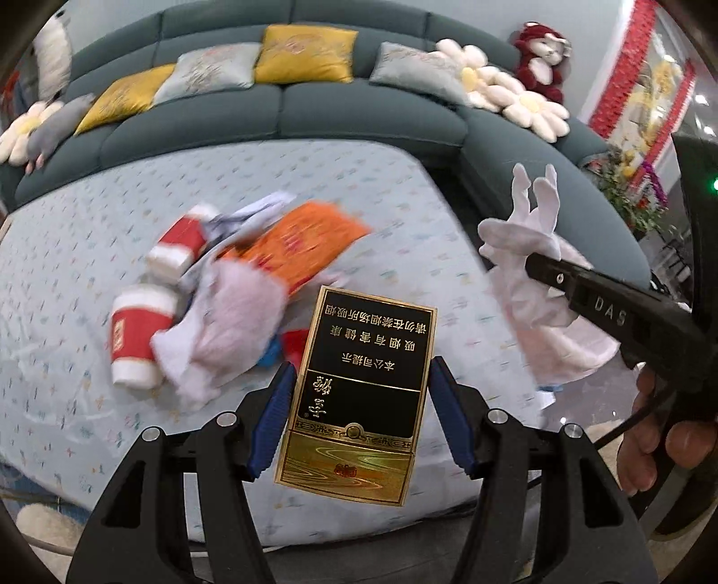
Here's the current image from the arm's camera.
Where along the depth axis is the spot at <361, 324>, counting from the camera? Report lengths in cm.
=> Close to 12.2cm.
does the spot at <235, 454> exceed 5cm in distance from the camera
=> yes
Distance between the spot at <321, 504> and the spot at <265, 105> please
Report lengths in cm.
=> Estimated: 99.9cm.
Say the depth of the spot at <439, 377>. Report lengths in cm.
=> 10.4cm or so.
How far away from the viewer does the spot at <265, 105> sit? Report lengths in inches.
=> Maybe 28.5in.
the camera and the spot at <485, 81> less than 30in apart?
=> no
